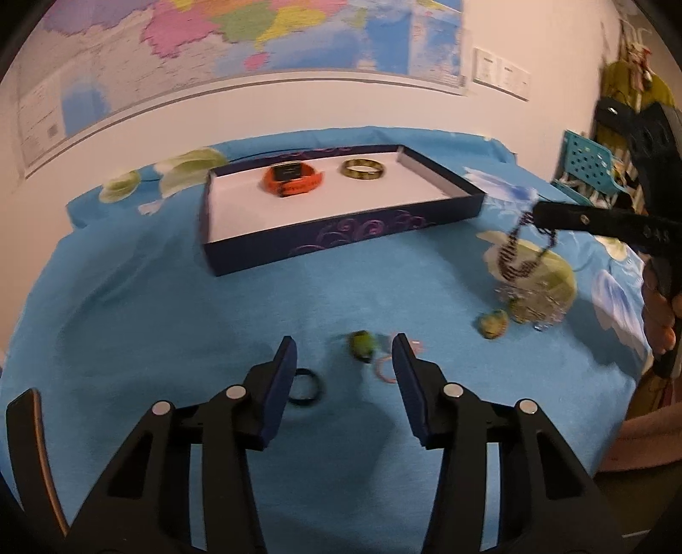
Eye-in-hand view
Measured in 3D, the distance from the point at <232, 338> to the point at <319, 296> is 3 inches.
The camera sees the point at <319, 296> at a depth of 7 inches.
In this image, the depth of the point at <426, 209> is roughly 9 inches.
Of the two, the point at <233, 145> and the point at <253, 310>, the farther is the point at <233, 145>.
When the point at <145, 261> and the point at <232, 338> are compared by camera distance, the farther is the point at <145, 261>.
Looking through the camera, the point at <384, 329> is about 6 inches away.
